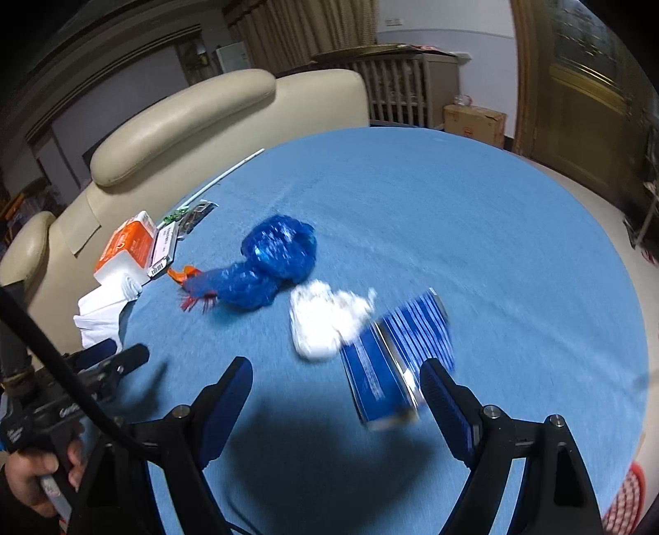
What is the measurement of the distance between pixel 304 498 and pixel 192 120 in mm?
666

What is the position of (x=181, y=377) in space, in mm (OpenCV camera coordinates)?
(-150, 87, 209)

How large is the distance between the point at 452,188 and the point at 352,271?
0.213m

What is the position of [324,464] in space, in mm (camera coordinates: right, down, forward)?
(-5, 122, 146)

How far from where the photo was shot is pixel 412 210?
299 millimetres

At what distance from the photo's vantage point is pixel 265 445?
161 mm

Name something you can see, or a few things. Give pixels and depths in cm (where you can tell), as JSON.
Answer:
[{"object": "blue packet", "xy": [396, 362], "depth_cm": 16.2}, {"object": "blue bag", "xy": [272, 259], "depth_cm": 21.4}, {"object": "white wad", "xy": [325, 321], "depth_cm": 18.1}, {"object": "red basket", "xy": [626, 498]}]

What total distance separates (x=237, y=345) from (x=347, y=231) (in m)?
0.176

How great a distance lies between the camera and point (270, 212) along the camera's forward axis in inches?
14.00

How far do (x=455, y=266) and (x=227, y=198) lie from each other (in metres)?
0.408

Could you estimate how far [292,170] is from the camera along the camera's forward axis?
0.444 meters

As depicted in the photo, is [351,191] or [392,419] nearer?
[392,419]

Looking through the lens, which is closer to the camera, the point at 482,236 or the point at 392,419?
the point at 392,419

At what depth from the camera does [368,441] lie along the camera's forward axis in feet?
0.499

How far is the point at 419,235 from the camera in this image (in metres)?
0.269

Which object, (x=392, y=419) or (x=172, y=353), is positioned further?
(x=172, y=353)

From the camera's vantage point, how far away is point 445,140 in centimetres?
44.3

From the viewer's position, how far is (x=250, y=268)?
0.216 meters
